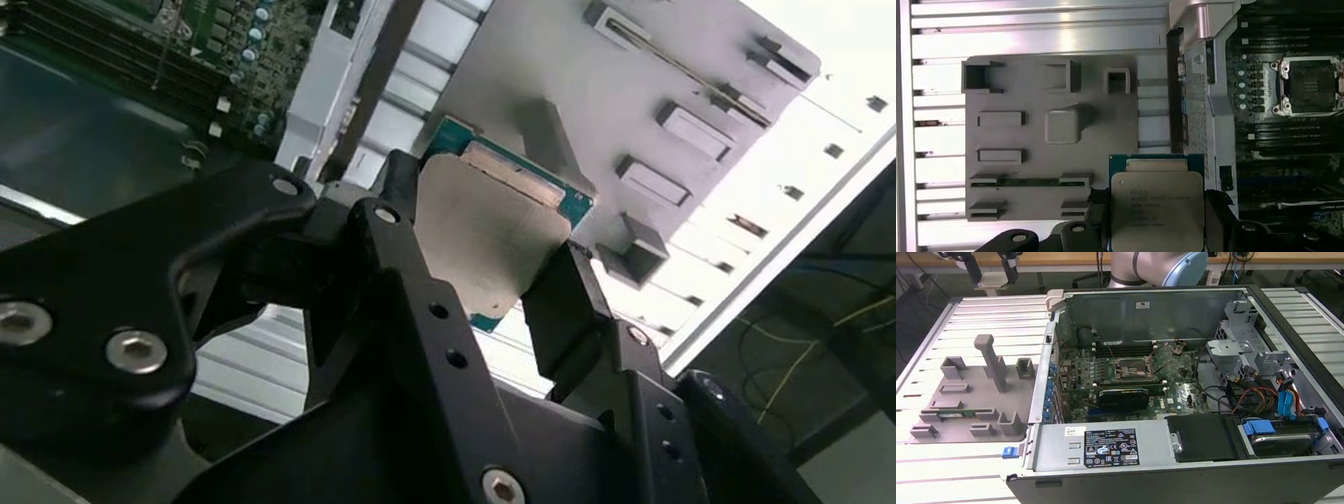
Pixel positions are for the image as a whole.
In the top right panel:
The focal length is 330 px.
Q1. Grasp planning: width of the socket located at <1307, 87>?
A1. 58 millimeters

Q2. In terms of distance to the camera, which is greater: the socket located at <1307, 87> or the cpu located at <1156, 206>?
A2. the socket

